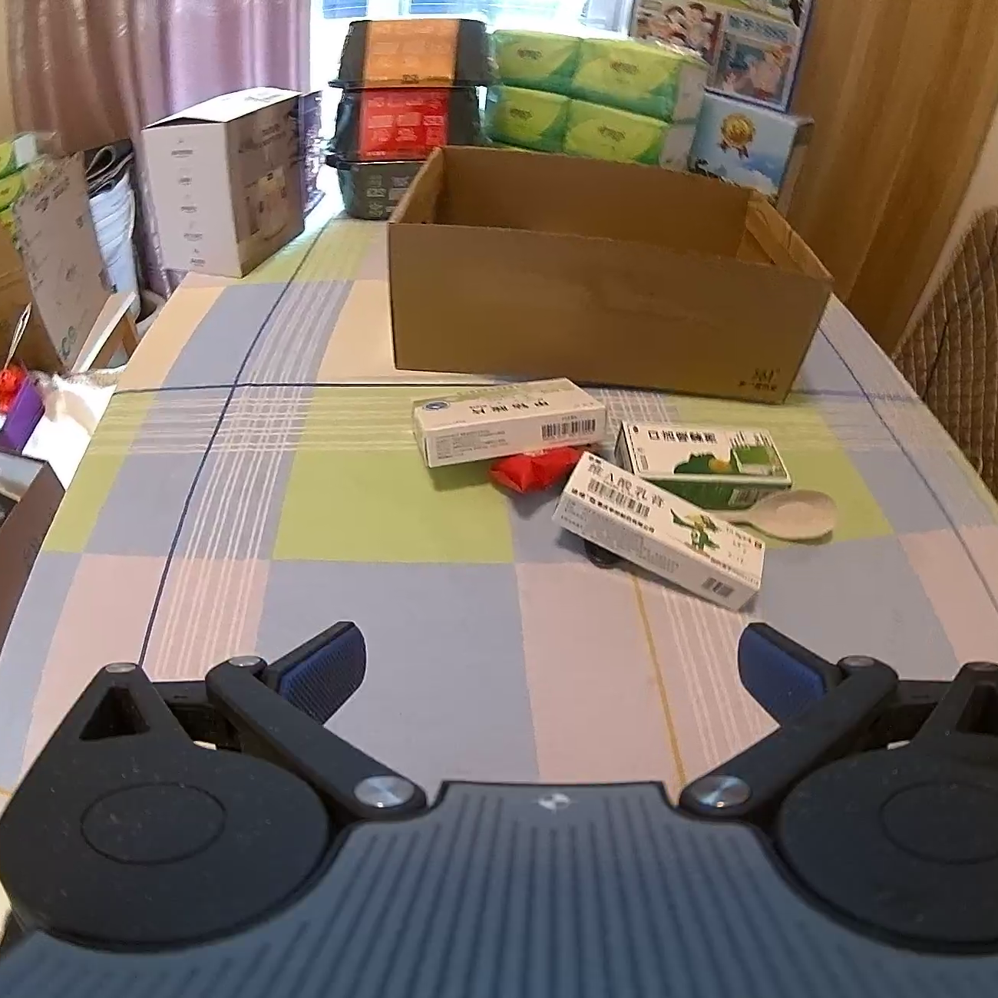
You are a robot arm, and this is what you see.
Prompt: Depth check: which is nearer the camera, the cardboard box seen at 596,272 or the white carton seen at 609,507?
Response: That would be the white carton.

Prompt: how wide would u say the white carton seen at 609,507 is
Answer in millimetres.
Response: Something like 46 mm.

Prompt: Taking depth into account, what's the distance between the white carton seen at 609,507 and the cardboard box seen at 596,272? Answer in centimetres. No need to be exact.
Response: ~18 cm

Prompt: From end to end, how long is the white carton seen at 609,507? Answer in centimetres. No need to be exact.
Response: It's 12 cm long.

